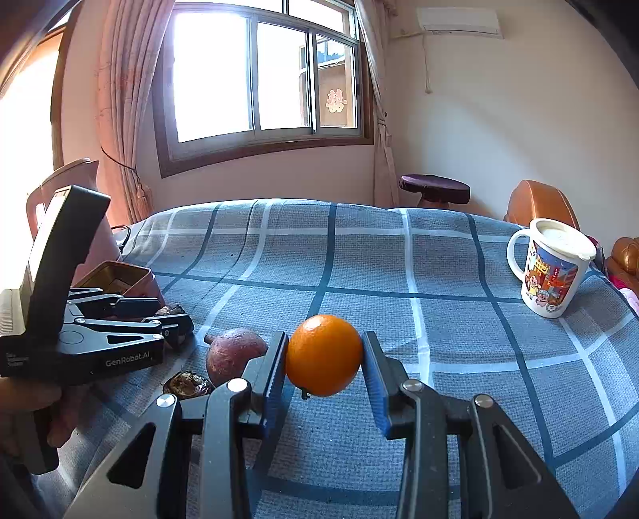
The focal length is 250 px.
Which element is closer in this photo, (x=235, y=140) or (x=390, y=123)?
(x=235, y=140)

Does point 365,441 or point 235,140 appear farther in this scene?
point 235,140

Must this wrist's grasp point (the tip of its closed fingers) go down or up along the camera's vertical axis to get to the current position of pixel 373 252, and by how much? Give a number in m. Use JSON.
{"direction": "up", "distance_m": 0.067}

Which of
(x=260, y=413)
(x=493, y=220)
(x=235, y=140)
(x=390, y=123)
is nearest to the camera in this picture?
(x=260, y=413)

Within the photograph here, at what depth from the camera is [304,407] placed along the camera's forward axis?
15.6 centimetres

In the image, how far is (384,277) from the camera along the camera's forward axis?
29.6 centimetres

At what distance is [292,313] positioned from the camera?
245 millimetres

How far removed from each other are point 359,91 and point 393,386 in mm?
2399

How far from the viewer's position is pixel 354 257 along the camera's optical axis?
1.058 feet

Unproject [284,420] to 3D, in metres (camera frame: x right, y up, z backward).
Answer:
(-0.026, -0.101, -0.147)

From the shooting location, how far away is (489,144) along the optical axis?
1.589 metres

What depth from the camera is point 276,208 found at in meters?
0.371

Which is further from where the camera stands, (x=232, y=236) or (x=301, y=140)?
(x=301, y=140)

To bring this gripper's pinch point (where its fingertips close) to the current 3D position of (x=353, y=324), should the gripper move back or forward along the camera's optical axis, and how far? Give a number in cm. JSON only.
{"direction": "forward", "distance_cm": 9.7}

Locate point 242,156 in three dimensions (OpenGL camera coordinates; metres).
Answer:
(-0.451, 0.666, -1.215)

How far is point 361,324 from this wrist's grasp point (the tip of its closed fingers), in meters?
0.104

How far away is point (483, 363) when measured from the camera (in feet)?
0.562

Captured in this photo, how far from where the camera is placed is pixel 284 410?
0.506 ft

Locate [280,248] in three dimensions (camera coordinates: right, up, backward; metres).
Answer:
(-0.060, 0.039, -0.349)

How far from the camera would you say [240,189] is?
4.223ft

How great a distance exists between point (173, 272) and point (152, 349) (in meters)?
0.246

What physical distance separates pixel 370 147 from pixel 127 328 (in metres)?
2.362

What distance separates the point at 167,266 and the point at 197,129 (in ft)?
3.715

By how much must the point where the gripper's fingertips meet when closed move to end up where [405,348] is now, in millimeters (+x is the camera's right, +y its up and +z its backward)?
(71, -27, -68)

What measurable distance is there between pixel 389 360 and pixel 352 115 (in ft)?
7.689

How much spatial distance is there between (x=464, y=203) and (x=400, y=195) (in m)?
0.749

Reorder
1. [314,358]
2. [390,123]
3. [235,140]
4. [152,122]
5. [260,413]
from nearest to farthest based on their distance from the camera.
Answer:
[260,413] → [314,358] → [152,122] → [235,140] → [390,123]
